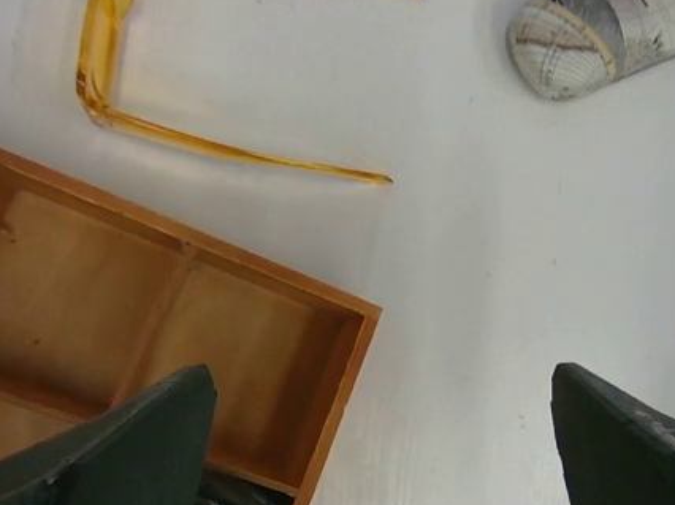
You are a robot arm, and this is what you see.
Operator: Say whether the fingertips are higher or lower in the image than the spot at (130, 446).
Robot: higher
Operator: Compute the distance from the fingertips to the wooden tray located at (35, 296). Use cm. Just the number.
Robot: 20.5
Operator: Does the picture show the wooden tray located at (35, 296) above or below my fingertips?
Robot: above
